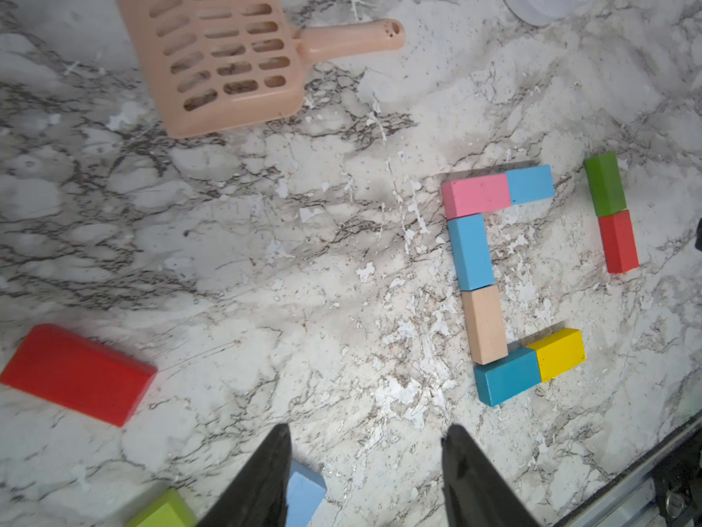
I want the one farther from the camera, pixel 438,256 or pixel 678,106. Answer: Pixel 678,106 sits farther back.
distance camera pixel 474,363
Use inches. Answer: 10.2 in from the camera.
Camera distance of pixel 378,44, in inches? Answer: It's roughly 9.4 in from the lens.
